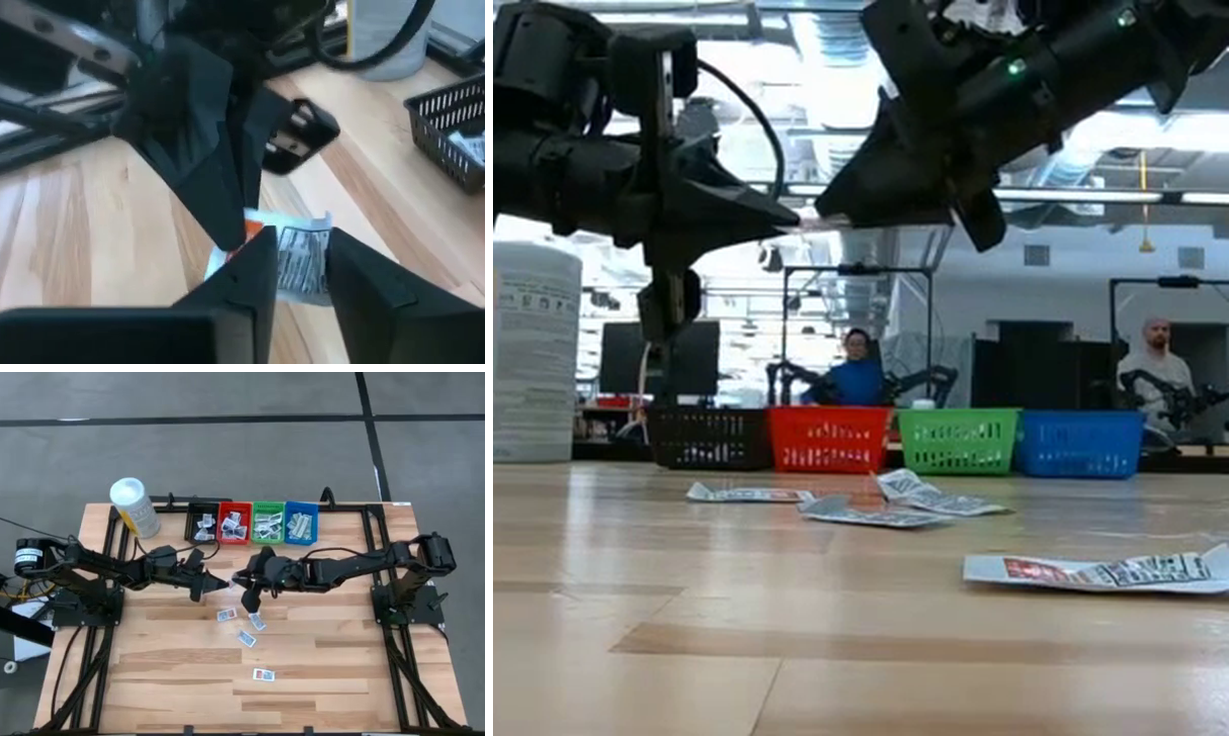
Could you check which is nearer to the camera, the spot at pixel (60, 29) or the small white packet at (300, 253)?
The small white packet at (300, 253)
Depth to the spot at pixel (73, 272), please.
339 millimeters
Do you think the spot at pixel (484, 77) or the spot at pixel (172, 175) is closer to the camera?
The spot at pixel (172, 175)
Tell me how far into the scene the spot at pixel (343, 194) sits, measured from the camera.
325 millimeters
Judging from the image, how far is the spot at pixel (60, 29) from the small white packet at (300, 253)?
121 millimeters
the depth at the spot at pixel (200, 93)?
137 millimeters
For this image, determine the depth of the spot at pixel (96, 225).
376 millimeters
